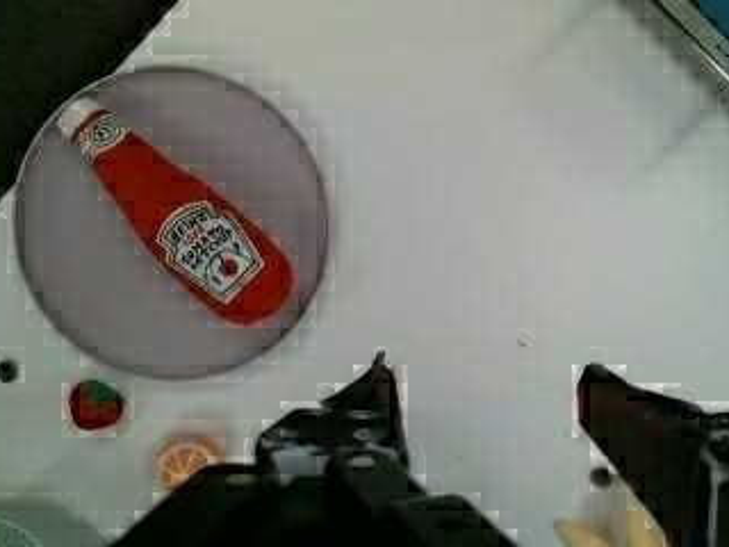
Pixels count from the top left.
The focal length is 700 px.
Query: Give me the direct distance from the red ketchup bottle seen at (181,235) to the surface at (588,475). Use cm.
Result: 39.2
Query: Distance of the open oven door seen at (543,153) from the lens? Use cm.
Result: Open oven door not visible
